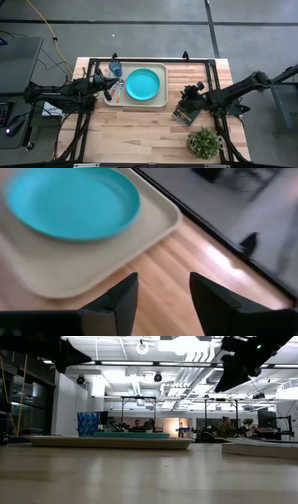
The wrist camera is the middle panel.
how far ahead of the gripper tips is the tray at (153, 223) along its axis
Use cm. No need to be exact. Number only.
=> 28
